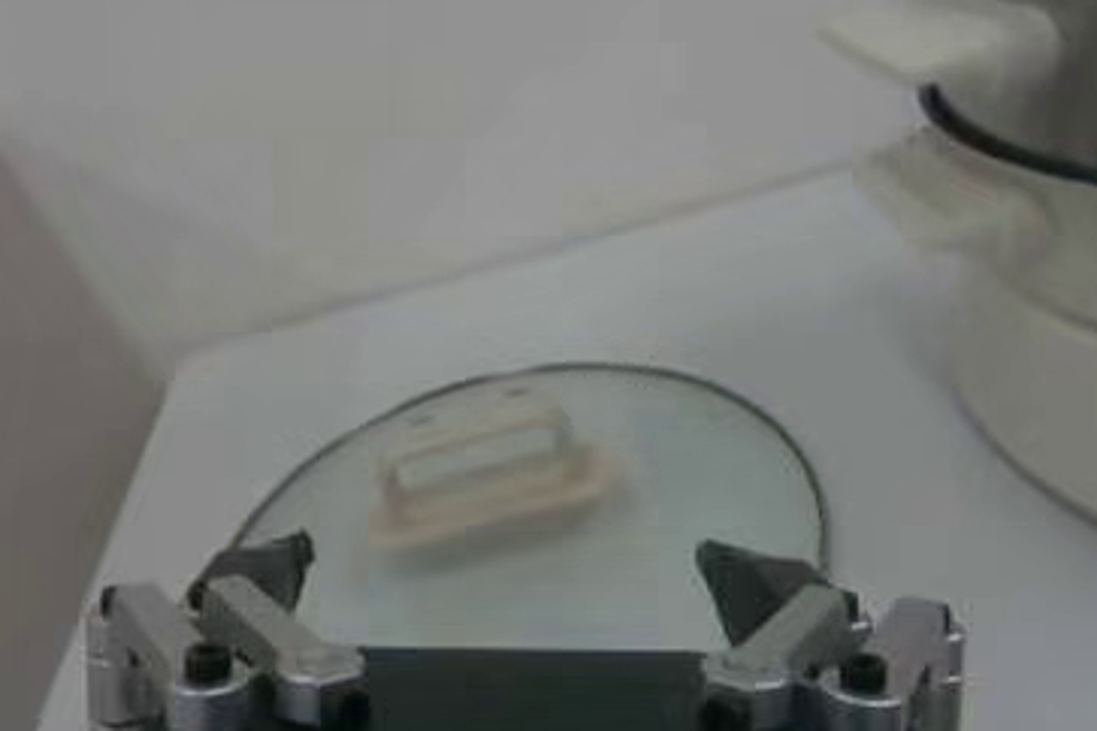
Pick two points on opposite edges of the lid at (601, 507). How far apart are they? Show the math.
Real span ~ 27.7 cm
Opposite edges: (261, 507), (823, 507)
Span in the image = 823 - 261 = 562 px
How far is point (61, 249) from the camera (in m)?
0.681
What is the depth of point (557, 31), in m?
0.635
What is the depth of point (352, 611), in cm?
43.4
